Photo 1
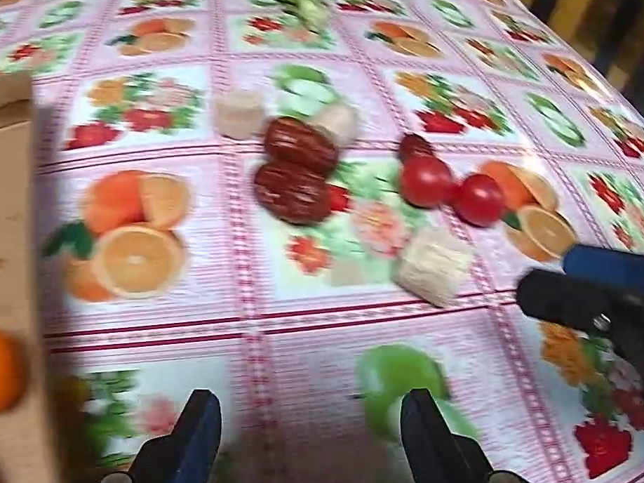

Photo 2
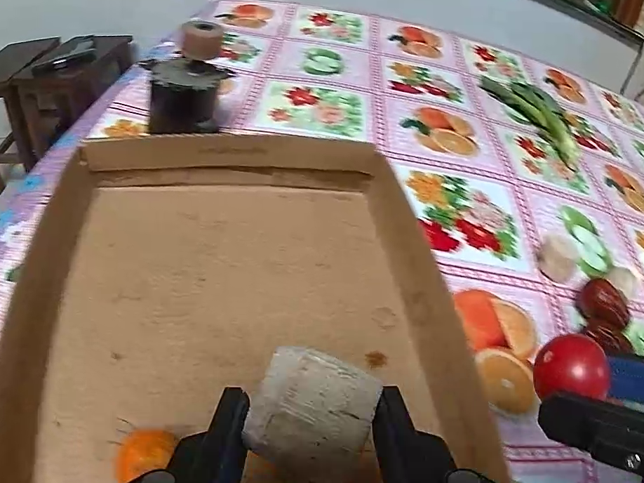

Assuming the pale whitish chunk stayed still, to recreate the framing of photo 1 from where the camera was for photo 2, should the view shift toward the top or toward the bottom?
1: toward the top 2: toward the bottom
2
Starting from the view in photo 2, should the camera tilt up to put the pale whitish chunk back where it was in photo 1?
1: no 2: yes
1
